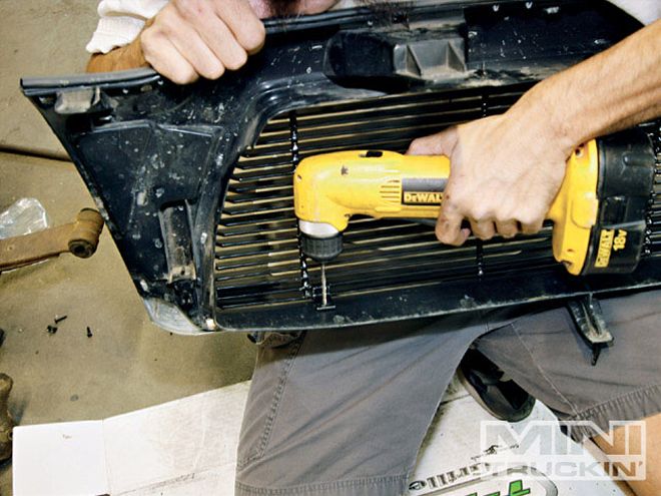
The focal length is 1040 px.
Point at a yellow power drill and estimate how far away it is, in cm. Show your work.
Position in the image: (423, 180)
Edges: (293, 192), (648, 201)
Apparent size = sqrt((648 - 293)^2 + (201 - 192)^2) = 355 px
Real size ≈ 35.0 cm
Distance = focal length * real size / apparent size = 1040 * 35.0 / 355 = 102.5 cm
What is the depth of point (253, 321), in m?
1.101
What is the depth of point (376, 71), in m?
0.998
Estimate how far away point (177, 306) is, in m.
1.088
